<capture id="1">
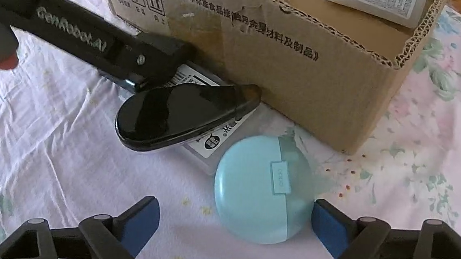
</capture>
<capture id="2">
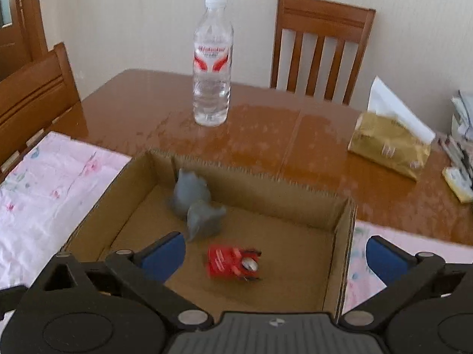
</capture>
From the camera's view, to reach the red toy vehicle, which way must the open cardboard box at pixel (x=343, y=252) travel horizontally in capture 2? left
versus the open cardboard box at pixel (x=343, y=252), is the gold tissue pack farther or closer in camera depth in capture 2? farther
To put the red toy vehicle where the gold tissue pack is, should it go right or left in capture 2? right
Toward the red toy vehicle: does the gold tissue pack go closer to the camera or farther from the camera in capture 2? closer
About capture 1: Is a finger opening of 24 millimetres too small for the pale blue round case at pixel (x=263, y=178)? yes
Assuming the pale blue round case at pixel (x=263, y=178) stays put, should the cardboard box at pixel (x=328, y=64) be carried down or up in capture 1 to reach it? down
